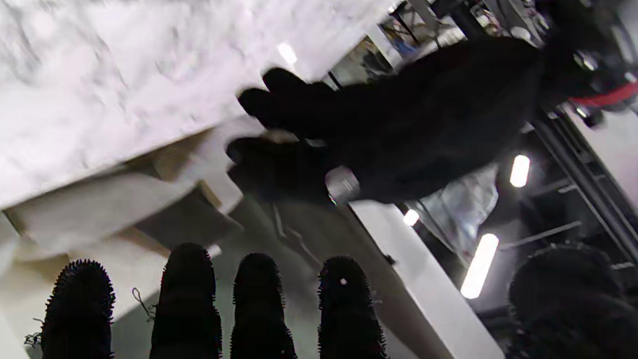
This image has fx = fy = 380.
**Question:** Point (541, 190) or point (404, 91), which one's closer?
**Answer:** point (404, 91)

**Question:** Point (1, 119) or point (157, 219), which one's closer?
**Answer:** point (1, 119)

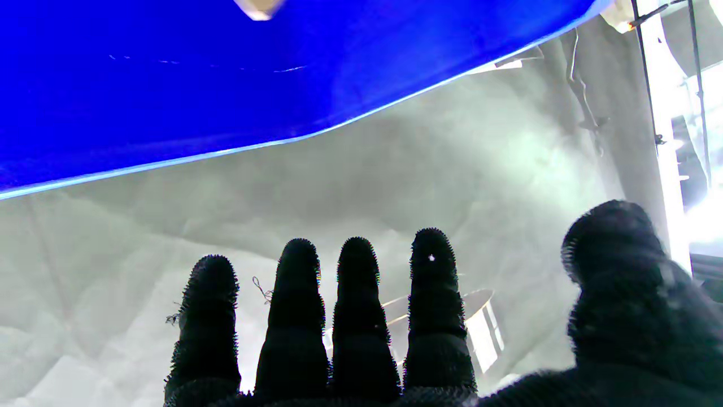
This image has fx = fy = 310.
**Question:** Point (348, 155) or point (500, 31), which one's closer?
**Answer:** point (500, 31)

**Question:** Point (237, 240) or point (524, 148), which one's closer?
**Answer:** point (237, 240)

